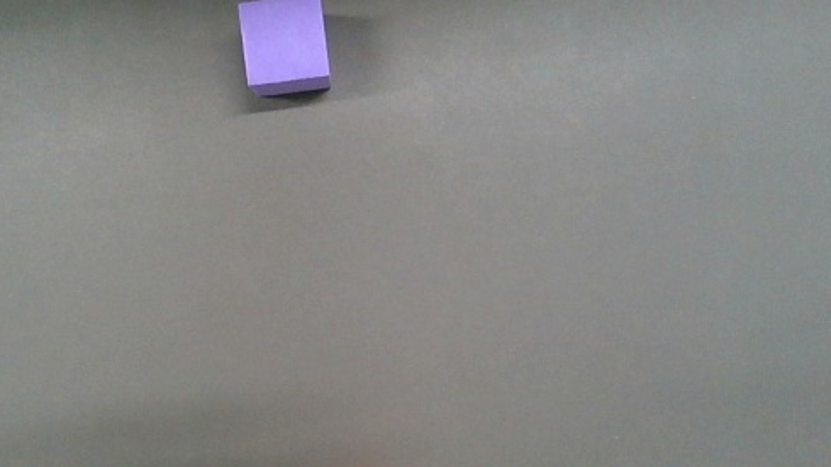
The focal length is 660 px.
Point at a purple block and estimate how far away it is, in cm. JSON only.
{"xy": [285, 51], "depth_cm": 48.4}
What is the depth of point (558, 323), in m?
0.562
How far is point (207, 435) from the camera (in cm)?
58.0
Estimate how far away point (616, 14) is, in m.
0.529
